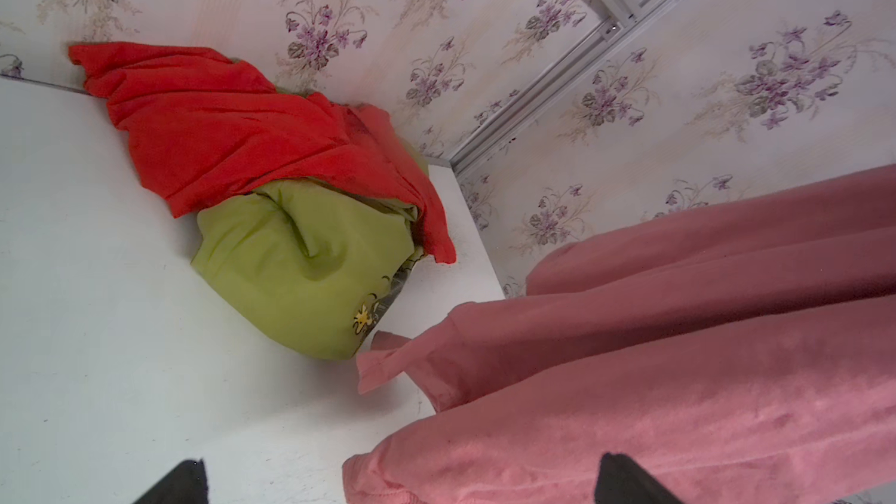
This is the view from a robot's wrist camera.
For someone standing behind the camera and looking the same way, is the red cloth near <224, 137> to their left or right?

left

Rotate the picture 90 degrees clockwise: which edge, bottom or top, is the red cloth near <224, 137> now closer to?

top

